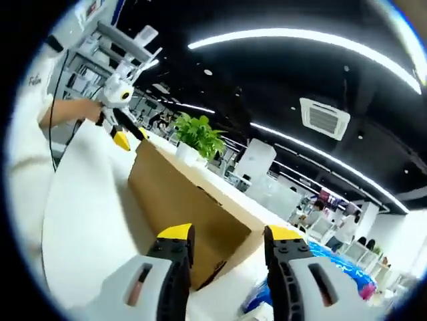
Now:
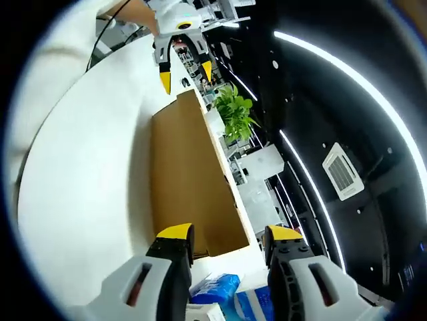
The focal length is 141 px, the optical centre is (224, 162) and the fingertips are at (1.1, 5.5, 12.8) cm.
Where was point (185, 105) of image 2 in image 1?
[147, 154]
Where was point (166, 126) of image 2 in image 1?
[141, 180]
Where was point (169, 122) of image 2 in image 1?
[142, 176]
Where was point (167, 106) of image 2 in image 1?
[134, 164]
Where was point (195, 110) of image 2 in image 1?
[155, 153]
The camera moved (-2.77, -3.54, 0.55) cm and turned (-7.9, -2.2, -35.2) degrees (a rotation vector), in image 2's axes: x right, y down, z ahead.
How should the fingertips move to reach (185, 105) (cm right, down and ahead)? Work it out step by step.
Match in image 1: (147, 154)
Lens distortion: too large to triangulate
Estimated depth ≈ 24.0 cm
Right of the camera ≈ -7.3 cm
Down from the camera ≈ -10.6 cm
Offset = (right, down, depth) − fingertips = (-7.3, -10.6, 24.0) − (1.1, 5.5, 12.8) = (-8.4, -16.1, 11.2) cm
If I closed now, would that point be between the fingertips? no
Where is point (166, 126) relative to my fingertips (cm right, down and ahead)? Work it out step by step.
Match in image 1: (141, 180)
Lens distortion: too large to triangulate
Estimated depth ≈ 23.5 cm
Right of the camera ≈ -10.7 cm
Down from the camera ≈ -6.7 cm
Offset = (right, down, depth) − fingertips = (-10.7, -6.7, 23.5) − (1.1, 5.5, 12.8) = (-11.8, -12.2, 10.7) cm
If I closed now, would that point be between the fingertips? no
